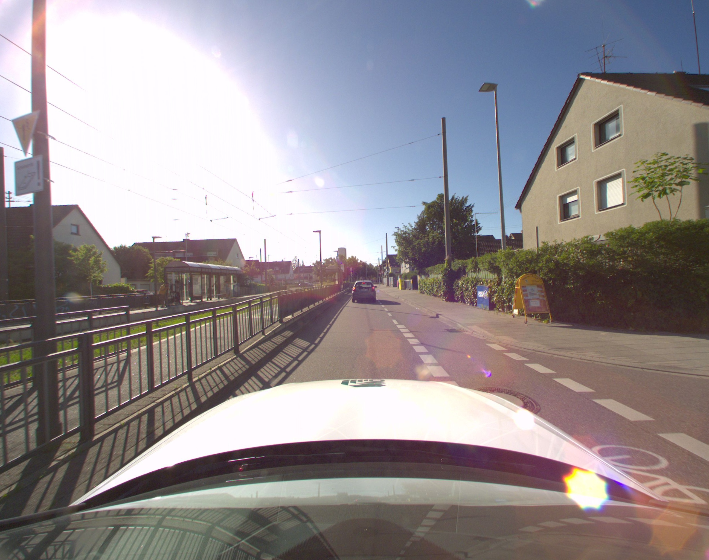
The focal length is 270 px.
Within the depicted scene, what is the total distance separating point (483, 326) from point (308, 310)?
6.99 metres

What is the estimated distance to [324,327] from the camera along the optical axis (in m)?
8.72

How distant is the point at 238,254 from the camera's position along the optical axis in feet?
204

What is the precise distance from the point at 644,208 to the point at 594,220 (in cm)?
201

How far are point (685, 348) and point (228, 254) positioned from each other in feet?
203

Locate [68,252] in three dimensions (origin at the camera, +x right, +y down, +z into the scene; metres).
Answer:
(-23.83, -2.10, 21.74)

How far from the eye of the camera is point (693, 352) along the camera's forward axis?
496 cm

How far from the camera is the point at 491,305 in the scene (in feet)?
36.3

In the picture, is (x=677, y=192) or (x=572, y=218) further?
(x=572, y=218)

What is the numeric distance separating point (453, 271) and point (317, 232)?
9095 mm

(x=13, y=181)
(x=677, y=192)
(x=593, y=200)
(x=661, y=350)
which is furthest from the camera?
(x=593, y=200)

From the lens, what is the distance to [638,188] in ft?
28.2

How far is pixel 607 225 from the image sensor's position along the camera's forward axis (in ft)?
38.1

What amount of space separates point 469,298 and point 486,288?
1800mm

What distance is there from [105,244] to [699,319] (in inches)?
1680

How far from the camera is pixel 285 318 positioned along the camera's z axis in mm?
9007

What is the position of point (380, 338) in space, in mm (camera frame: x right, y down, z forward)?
(532, 1540, 6865)

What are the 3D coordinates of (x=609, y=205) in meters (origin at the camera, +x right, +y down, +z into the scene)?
(10.97, -3.17, 11.62)

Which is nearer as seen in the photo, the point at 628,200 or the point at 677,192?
the point at 677,192

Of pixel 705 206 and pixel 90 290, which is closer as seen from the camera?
pixel 705 206

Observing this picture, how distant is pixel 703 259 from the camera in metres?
5.86

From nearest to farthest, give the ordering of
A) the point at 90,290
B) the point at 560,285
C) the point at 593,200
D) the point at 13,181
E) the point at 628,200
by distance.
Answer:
the point at 13,181 < the point at 560,285 < the point at 628,200 < the point at 593,200 < the point at 90,290

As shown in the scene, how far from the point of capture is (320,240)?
18029mm
